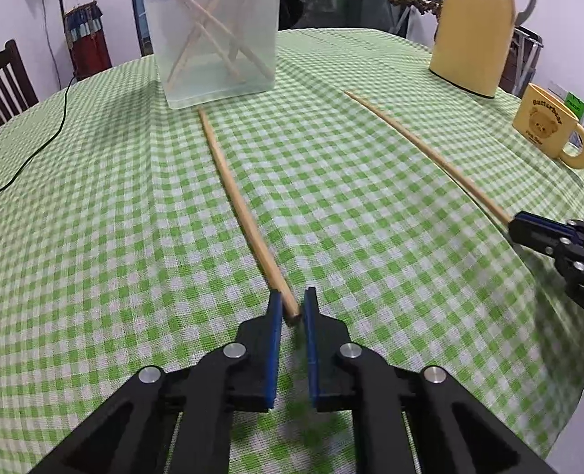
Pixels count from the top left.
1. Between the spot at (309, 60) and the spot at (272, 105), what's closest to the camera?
That would be the spot at (272, 105).
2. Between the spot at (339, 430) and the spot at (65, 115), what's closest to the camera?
That would be the spot at (339, 430).
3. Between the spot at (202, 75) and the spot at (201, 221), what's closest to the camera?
That would be the spot at (201, 221).
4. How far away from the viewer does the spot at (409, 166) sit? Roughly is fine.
20 centimetres from the camera.
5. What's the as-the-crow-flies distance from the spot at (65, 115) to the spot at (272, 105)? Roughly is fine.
About 32 centimetres, straight-line.
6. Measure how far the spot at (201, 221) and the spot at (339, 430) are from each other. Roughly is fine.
I get 13 centimetres.
